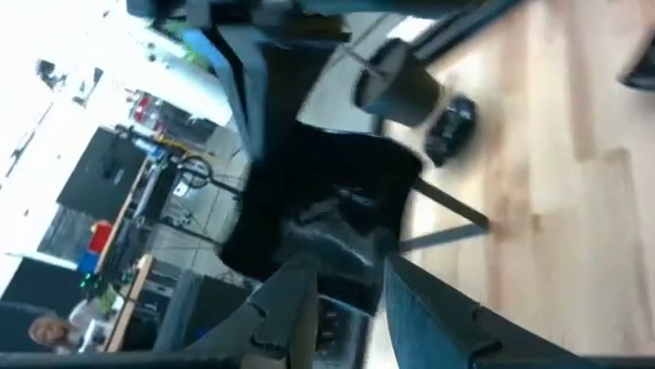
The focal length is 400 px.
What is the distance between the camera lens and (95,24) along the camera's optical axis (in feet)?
14.66

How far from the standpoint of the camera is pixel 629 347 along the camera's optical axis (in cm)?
28.8

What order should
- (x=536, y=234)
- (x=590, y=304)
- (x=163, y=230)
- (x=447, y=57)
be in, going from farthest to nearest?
(x=163, y=230) → (x=447, y=57) → (x=536, y=234) → (x=590, y=304)

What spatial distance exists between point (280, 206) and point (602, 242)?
11.18 inches

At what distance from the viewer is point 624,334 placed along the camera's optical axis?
0.964 ft

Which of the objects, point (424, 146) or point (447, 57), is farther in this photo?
point (447, 57)

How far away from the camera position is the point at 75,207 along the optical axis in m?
2.91

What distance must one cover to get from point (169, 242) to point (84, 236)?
78.7cm

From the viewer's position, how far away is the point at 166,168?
319.9cm

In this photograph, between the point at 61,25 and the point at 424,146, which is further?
the point at 61,25

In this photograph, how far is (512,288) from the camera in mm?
384

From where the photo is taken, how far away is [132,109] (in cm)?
476.7

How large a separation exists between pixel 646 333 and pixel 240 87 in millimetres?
319

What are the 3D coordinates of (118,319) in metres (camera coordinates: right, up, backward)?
(-1.403, -0.908, -2.620)

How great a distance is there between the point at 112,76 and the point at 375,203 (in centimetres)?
520.5

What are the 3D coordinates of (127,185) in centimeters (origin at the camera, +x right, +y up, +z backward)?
(-157.0, -0.6, -311.2)

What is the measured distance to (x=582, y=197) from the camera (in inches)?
14.41

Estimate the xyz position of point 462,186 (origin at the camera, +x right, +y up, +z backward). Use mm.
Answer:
(165, -3, -498)

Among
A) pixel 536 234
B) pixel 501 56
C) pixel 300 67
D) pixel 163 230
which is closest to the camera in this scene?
pixel 300 67

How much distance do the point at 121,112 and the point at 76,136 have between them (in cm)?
59.1

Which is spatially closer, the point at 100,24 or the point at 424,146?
the point at 424,146

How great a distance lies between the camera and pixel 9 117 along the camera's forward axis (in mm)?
3881

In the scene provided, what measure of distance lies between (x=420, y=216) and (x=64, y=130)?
474.2 centimetres
